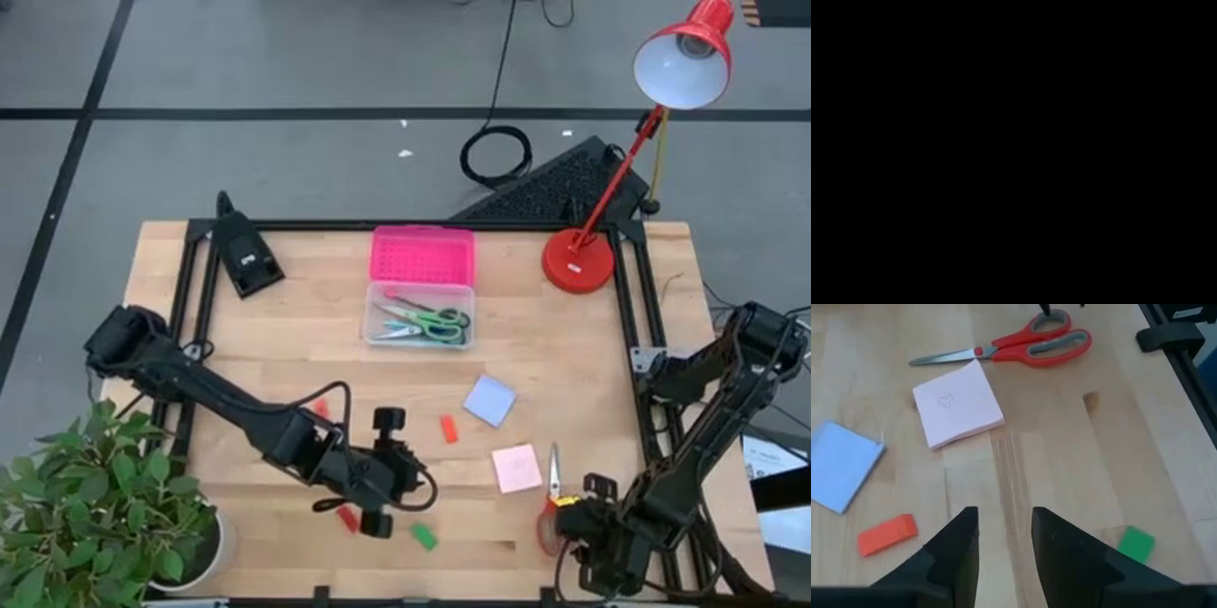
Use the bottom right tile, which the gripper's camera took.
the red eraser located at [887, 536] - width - 2.1cm.
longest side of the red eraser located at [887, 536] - 5.1cm.
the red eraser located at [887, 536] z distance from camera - 26.8cm.
